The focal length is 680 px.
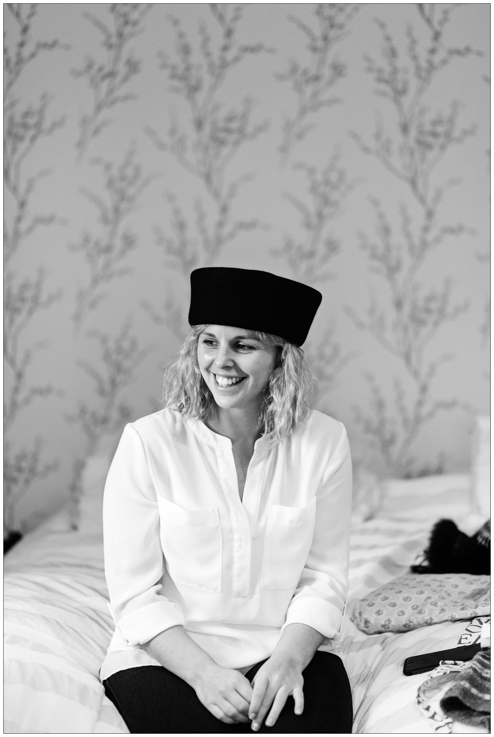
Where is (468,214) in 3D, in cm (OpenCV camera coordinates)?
(103, -72, 315)

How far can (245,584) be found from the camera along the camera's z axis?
1.38 m

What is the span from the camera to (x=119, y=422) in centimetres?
311

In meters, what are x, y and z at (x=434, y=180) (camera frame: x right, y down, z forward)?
(0.87, -0.87, 3.15)

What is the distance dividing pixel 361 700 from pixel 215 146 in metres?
2.41

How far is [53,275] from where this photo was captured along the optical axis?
9.78 feet

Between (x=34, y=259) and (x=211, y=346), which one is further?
(x=34, y=259)

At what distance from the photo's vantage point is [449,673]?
4.25 feet

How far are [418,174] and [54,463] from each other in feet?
6.99

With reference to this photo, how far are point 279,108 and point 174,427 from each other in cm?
211

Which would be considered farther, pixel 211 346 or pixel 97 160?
pixel 97 160

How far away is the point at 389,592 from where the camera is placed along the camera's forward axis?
1.74 metres

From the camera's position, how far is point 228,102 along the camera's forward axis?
3064 mm

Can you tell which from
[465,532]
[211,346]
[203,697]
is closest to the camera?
[203,697]

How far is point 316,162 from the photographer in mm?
3109

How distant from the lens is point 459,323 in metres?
3.19

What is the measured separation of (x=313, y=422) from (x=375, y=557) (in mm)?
847

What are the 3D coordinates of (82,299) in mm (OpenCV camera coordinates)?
(-735, -310, 3020)

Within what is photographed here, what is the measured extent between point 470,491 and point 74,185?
2.16 meters

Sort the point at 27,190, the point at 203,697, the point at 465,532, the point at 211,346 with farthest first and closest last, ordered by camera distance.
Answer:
1. the point at 27,190
2. the point at 465,532
3. the point at 211,346
4. the point at 203,697

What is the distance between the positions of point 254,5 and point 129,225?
113 cm

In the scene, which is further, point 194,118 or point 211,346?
point 194,118

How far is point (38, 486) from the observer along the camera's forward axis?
120 inches
